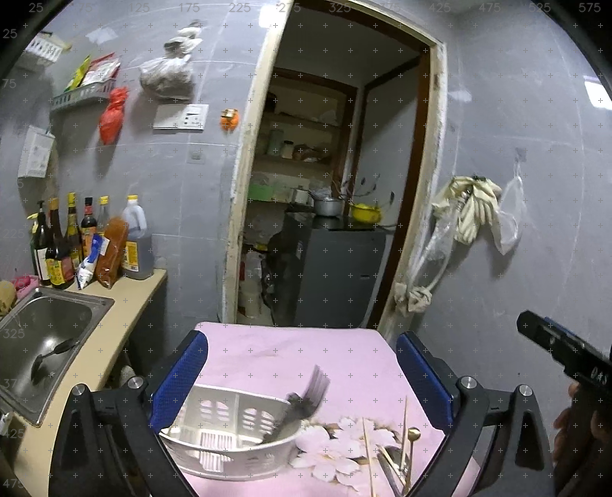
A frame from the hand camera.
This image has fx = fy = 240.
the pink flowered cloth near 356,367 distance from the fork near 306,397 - 29.2cm
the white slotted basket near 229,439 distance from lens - 24.6cm
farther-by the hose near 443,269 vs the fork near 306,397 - 62.8cm
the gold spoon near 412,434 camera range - 29.4cm
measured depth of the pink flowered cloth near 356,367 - 45.7cm
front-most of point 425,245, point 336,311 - Point 425,245
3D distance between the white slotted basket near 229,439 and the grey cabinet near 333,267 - 107.8cm
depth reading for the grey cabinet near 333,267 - 126.5cm
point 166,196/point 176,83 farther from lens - Point 166,196
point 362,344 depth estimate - 54.2cm
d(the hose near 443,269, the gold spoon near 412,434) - 71.1cm
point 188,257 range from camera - 71.2cm
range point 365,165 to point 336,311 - 109.7cm
